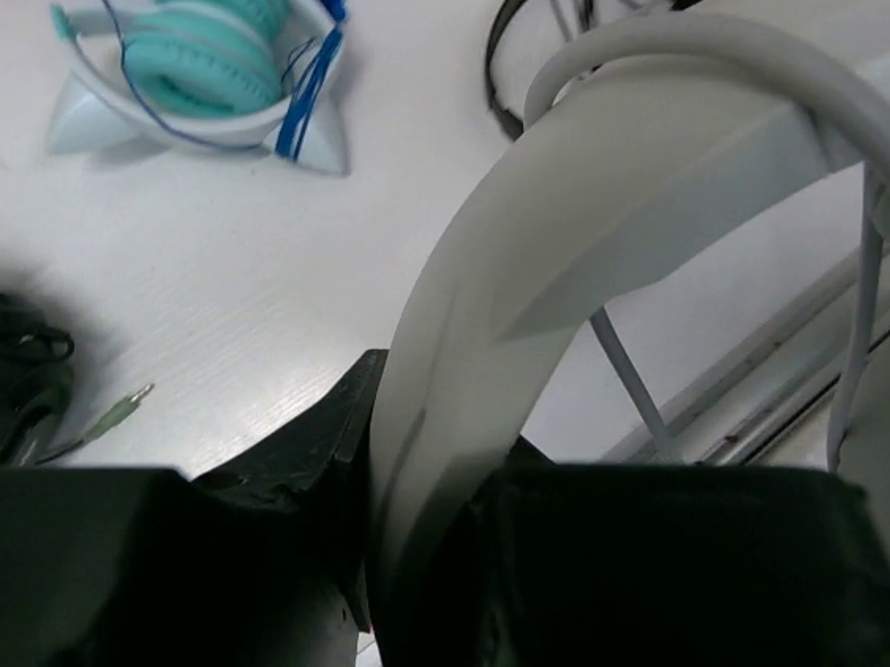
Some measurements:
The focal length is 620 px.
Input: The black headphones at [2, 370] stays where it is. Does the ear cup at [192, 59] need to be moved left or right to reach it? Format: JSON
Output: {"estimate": "left"}
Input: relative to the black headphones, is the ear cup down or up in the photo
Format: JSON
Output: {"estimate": "up"}
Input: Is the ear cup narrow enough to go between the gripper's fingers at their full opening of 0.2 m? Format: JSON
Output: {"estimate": true}
